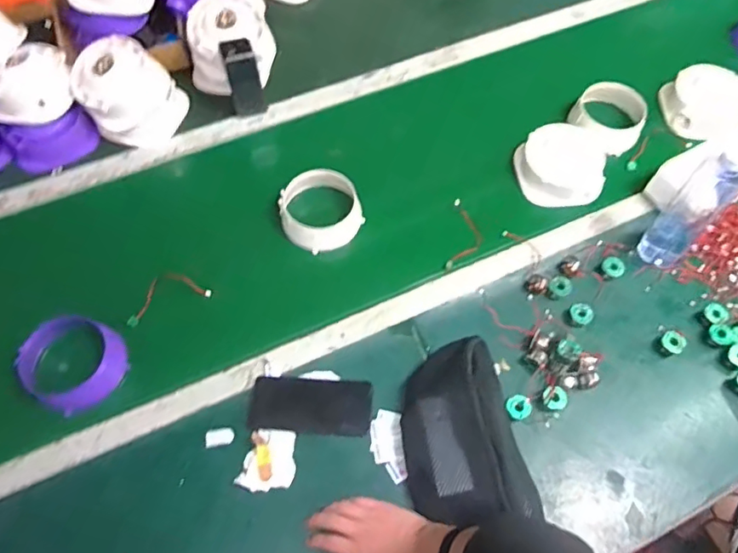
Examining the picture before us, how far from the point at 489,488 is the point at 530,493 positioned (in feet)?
0.18

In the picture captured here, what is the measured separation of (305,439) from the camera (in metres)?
0.71

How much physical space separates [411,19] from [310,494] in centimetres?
91.0

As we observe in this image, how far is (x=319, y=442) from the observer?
71.2cm

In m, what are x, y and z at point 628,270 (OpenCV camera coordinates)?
(0.388, -0.008, 0.807)

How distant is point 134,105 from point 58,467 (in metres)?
0.54

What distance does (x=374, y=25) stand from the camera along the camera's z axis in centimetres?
111.3

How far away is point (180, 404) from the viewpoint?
2.433 ft

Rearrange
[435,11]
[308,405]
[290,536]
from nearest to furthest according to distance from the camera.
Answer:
[290,536] → [308,405] → [435,11]

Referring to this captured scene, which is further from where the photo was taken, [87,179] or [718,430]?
[87,179]

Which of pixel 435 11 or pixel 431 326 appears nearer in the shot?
pixel 431 326

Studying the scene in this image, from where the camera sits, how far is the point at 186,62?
970mm

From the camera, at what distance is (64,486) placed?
69.1cm

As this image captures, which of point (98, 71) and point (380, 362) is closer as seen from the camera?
point (380, 362)

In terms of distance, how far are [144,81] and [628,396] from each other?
0.86 meters

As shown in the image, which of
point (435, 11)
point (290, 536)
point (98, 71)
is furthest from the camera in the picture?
point (435, 11)

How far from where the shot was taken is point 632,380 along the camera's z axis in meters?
0.74

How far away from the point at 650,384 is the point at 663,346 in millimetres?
58

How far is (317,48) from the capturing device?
112.0 centimetres

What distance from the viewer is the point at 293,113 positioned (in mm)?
965

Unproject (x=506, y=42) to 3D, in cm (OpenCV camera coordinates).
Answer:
(26.8, -45.2, 105.4)

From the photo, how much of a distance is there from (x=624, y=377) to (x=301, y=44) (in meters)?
0.86

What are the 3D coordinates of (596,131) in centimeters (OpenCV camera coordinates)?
(37.7, -24.0, 89.6)
